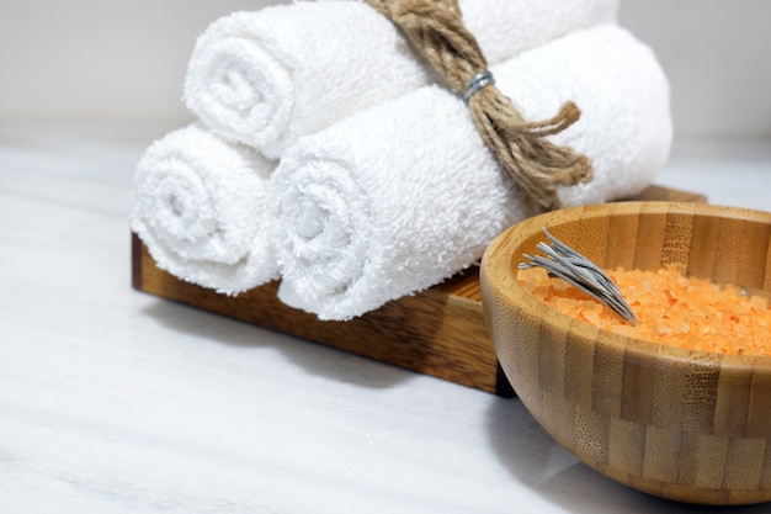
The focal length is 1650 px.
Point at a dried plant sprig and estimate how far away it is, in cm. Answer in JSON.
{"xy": [579, 274], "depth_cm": 66.6}
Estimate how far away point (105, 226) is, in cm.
94.3
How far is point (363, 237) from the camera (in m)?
0.706
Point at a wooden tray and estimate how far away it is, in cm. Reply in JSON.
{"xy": [378, 333], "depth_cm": 77.0}
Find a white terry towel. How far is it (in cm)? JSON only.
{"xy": [447, 176], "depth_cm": 73.5}
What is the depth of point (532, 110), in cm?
78.4
